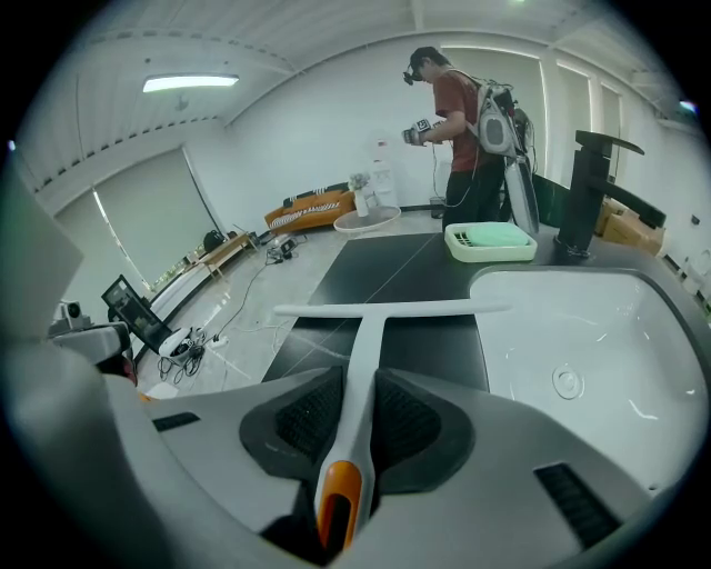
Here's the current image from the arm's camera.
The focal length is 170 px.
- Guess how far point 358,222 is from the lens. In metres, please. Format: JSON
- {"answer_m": 1.49}
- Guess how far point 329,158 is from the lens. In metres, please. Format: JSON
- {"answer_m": 2.44}
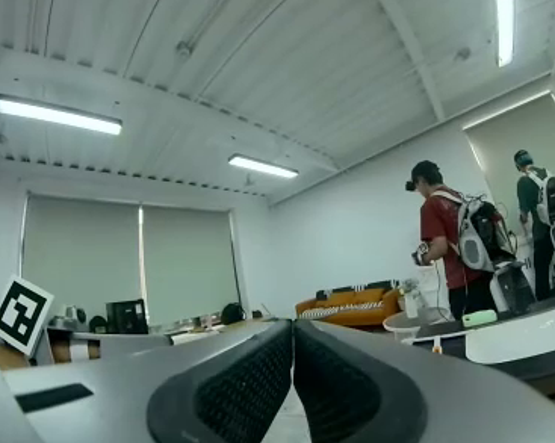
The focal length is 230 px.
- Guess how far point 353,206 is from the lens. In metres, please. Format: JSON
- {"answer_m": 3.95}
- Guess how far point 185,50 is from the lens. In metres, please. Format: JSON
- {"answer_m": 1.51}
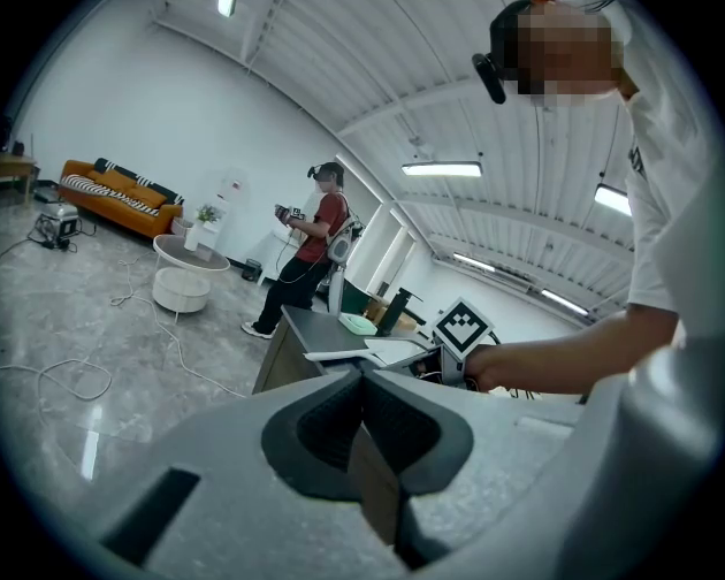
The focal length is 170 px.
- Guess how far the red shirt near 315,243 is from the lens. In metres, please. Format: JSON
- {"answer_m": 1.18}
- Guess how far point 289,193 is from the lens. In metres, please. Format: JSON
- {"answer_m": 2.50}
